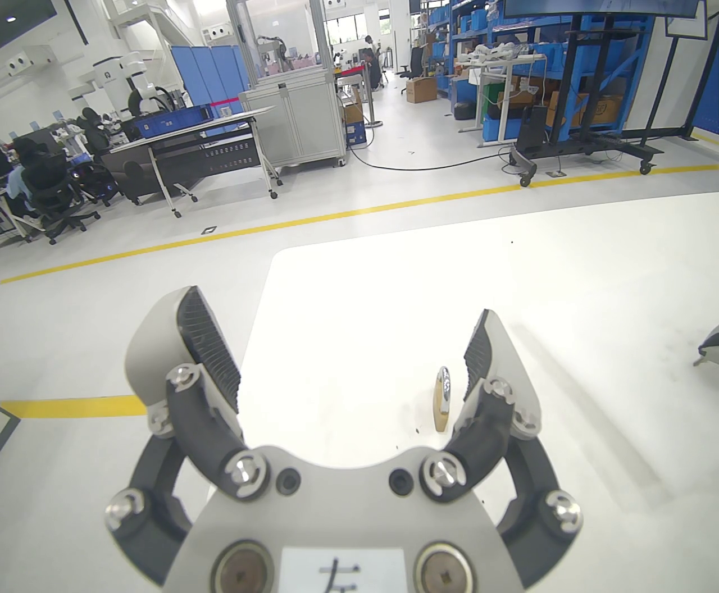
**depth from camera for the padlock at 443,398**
around 0.24 m

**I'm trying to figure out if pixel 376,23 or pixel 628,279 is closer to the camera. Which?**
pixel 628,279

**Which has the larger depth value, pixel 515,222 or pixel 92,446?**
pixel 92,446

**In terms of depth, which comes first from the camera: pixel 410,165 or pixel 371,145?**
pixel 410,165

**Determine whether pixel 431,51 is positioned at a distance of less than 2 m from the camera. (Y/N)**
N

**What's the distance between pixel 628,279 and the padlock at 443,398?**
around 0.33 m

